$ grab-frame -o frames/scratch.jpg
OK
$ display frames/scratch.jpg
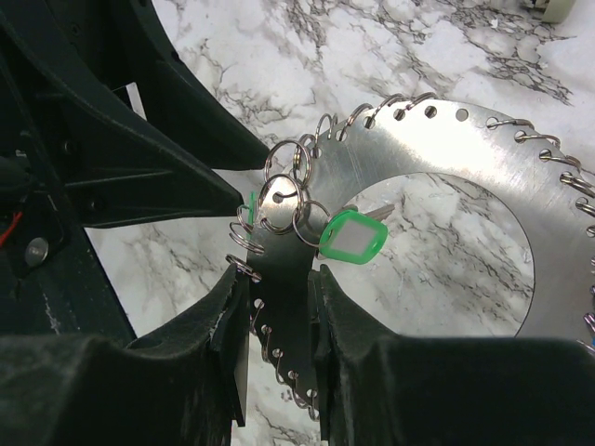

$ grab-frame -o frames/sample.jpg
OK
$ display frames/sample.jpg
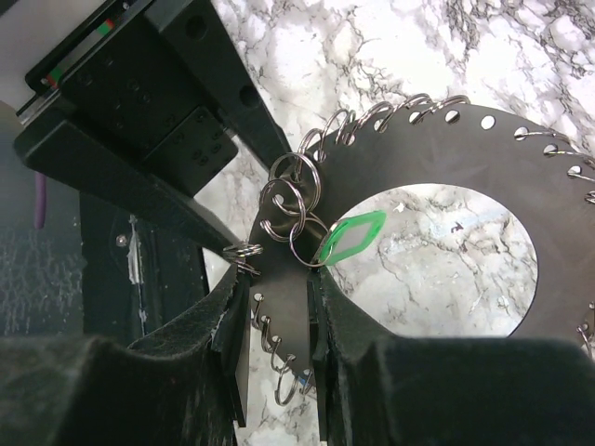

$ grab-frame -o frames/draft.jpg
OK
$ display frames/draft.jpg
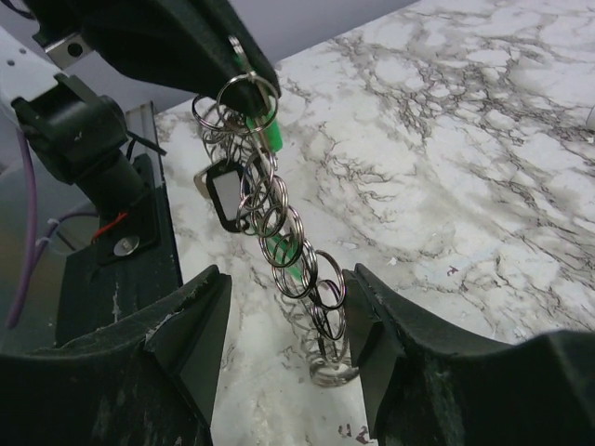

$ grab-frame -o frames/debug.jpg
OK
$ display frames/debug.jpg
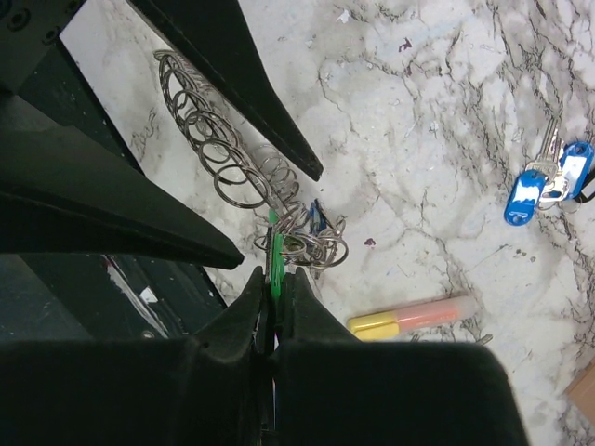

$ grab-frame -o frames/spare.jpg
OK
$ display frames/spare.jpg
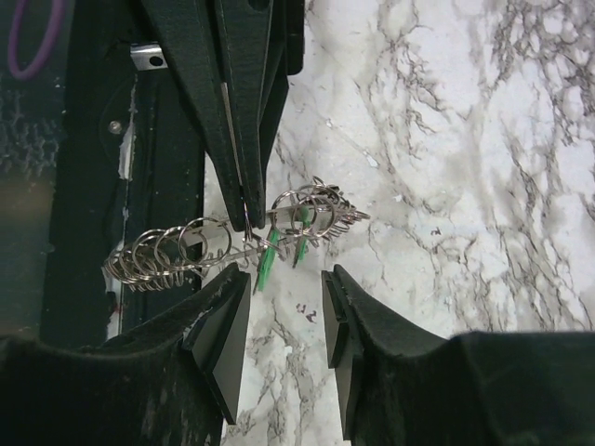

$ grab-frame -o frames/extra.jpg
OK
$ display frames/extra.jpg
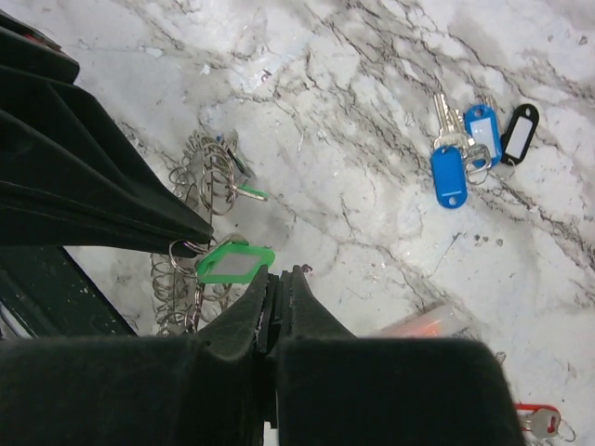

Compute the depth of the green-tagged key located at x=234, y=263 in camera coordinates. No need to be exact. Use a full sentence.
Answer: The green-tagged key located at x=234, y=263 has a depth from the camera of 0.17 m.
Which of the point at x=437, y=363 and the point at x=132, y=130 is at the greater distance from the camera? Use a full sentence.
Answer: Between the point at x=437, y=363 and the point at x=132, y=130, the more distant from the lens is the point at x=132, y=130.
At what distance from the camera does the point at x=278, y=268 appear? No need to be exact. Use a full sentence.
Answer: The photo places the point at x=278, y=268 at a depth of 0.29 m.
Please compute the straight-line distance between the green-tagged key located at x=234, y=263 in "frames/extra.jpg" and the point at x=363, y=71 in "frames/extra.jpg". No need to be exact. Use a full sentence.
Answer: The green-tagged key located at x=234, y=263 in "frames/extra.jpg" and the point at x=363, y=71 in "frames/extra.jpg" sit about 0.19 m from each other.
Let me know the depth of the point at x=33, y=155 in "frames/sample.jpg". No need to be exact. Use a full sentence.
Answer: Seen from the camera, the point at x=33, y=155 in "frames/sample.jpg" lies at a depth of 0.12 m.
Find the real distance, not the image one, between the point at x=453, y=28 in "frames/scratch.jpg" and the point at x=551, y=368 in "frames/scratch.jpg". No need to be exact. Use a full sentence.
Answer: The real-world distance between the point at x=453, y=28 in "frames/scratch.jpg" and the point at x=551, y=368 in "frames/scratch.jpg" is approximately 0.34 m.
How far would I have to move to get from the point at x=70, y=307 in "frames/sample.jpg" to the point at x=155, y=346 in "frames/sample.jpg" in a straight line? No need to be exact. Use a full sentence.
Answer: The real-world distance between the point at x=70, y=307 in "frames/sample.jpg" and the point at x=155, y=346 in "frames/sample.jpg" is approximately 0.34 m.
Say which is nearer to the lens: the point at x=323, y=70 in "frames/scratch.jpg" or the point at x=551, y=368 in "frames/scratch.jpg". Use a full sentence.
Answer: Between the point at x=323, y=70 in "frames/scratch.jpg" and the point at x=551, y=368 in "frames/scratch.jpg", the one more in the foreground is the point at x=551, y=368 in "frames/scratch.jpg".
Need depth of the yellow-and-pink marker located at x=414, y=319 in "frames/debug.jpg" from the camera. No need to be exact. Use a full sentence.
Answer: The yellow-and-pink marker located at x=414, y=319 in "frames/debug.jpg" appears at a camera distance of 0.33 m.
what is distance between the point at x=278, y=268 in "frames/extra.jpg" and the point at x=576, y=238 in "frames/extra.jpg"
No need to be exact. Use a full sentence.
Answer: The straight-line distance between the point at x=278, y=268 in "frames/extra.jpg" and the point at x=576, y=238 in "frames/extra.jpg" is 0.24 m.
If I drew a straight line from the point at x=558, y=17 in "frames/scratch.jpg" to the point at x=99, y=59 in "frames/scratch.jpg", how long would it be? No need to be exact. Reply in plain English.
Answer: Straight-line distance, the point at x=558, y=17 in "frames/scratch.jpg" to the point at x=99, y=59 in "frames/scratch.jpg": 0.32 m.
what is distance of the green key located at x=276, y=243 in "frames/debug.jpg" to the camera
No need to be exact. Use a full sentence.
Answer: Looking through the camera, the green key located at x=276, y=243 in "frames/debug.jpg" is about 0.12 m away.
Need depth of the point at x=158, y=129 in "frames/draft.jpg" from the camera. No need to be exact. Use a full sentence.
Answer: The range from the camera to the point at x=158, y=129 in "frames/draft.jpg" is 0.59 m.
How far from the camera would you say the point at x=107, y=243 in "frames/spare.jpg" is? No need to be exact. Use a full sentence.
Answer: The z-distance from the camera to the point at x=107, y=243 in "frames/spare.jpg" is 0.31 m.
